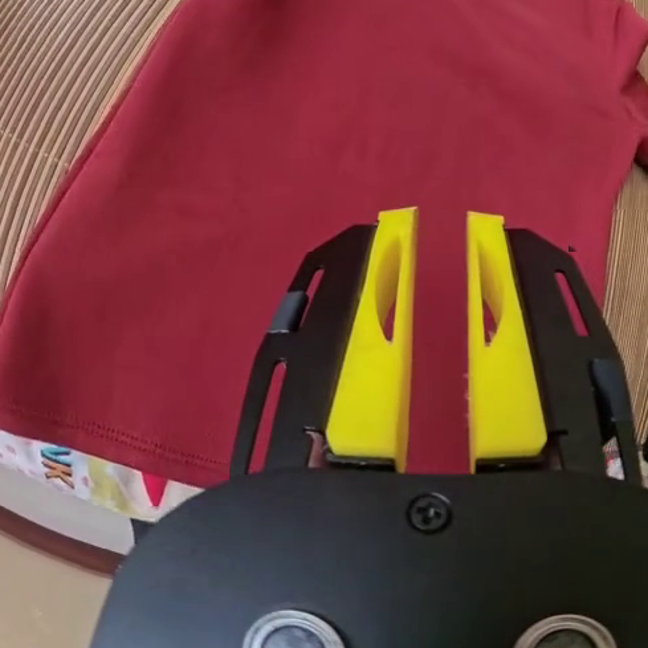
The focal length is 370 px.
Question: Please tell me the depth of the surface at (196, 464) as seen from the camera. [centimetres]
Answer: 27.5 cm

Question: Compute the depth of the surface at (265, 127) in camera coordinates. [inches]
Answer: 9.8 in

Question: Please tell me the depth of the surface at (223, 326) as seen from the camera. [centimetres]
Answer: 26.7 cm

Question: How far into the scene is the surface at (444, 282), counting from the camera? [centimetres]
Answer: 31.2 cm

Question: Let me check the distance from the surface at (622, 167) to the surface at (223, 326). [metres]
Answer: 0.506 m

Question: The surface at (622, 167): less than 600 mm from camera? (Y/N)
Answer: Y

